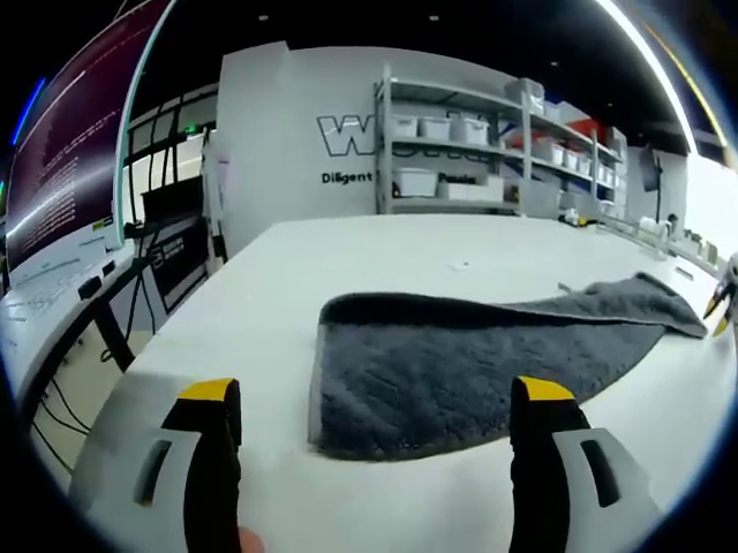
* **viewer distance to the surface at [262, 411]:** 14.7cm
* **the surface at [223, 258] depth estimate:** 204.8cm
* **3D dist the surface at [406, 469] to the surface at [413, 290]:** 24.2cm
* **camera depth of the surface at [303, 327]:** 25.3cm
* **point-to-point distance the surface at [409, 338]–the surface at [262, 411]:** 13.9cm
